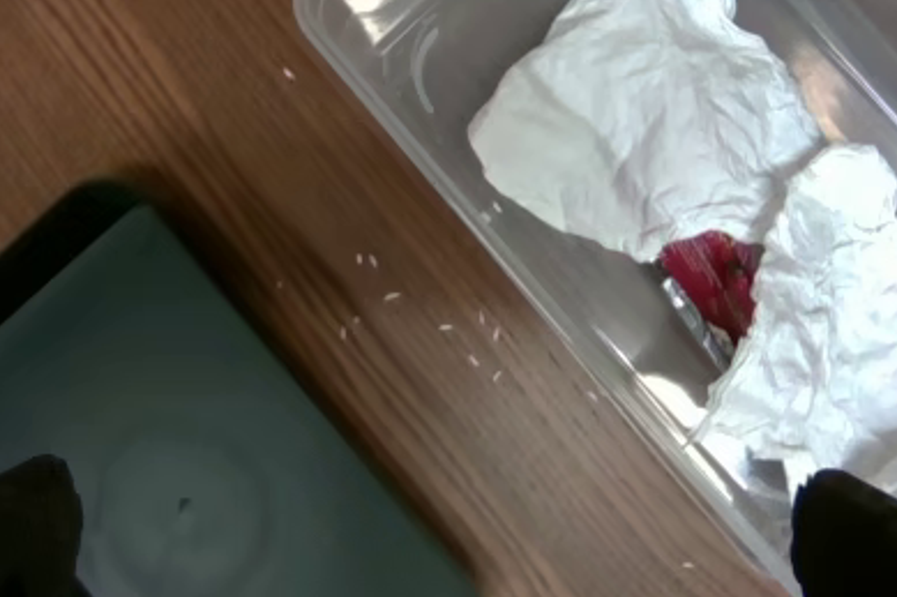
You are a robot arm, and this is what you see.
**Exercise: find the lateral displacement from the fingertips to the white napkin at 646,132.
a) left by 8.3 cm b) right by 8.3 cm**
b)

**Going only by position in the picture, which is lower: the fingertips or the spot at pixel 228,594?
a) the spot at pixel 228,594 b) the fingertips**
a)

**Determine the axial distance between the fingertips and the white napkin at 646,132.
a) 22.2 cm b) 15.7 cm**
a)

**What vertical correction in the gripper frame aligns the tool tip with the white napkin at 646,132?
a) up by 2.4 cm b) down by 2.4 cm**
b)

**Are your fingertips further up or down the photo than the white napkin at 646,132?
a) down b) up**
a)

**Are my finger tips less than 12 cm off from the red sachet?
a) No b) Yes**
a)

